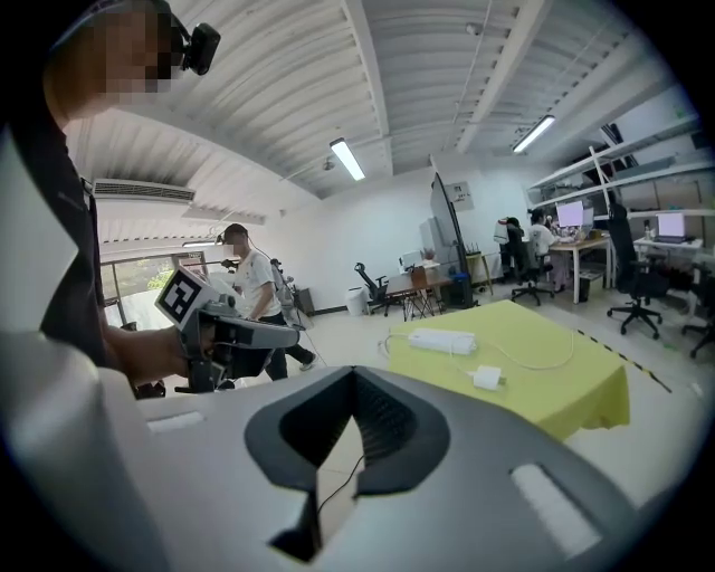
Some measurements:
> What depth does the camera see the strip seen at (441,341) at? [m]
0.477
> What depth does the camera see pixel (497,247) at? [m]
2.742
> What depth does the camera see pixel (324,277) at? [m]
3.915
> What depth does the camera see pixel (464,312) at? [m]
0.688
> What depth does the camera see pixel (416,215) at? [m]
3.198
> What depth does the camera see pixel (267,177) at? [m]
2.316
